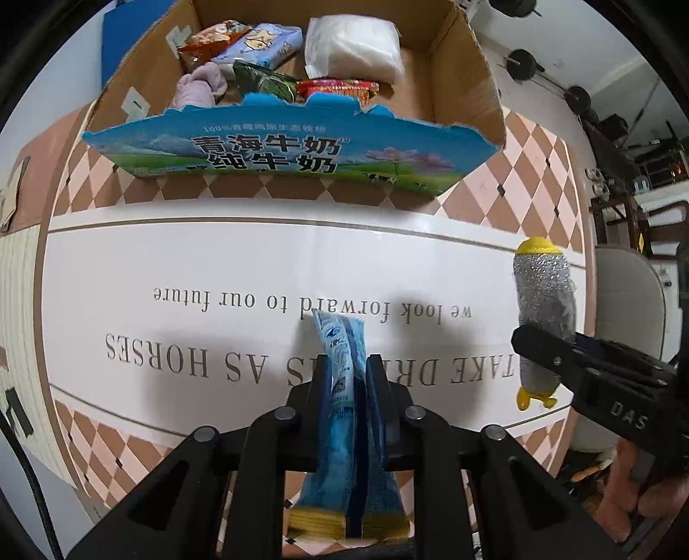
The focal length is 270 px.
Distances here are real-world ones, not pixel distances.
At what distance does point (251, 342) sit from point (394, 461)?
18.1cm

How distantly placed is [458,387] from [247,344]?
21.0 centimetres

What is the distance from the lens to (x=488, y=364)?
0.817 ft

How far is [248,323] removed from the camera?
0.217m

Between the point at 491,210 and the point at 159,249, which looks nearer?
the point at 159,249

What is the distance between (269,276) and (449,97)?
24.6cm

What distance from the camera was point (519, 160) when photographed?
265 millimetres

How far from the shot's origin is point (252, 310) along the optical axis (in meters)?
0.218

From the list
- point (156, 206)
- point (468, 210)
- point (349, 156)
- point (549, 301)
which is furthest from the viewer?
point (468, 210)

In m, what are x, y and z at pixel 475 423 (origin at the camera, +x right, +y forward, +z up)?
(0.145, 0.246, -0.147)

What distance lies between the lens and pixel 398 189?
0.235 m

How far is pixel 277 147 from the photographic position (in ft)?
0.564

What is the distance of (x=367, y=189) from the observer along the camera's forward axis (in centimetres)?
23.5

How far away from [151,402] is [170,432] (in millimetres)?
38

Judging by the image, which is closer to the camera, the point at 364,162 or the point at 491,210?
the point at 364,162

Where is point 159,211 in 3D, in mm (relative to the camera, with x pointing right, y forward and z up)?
(-185, 206, 80)

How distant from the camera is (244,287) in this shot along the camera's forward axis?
21.7 cm

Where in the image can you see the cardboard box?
(457, 82)
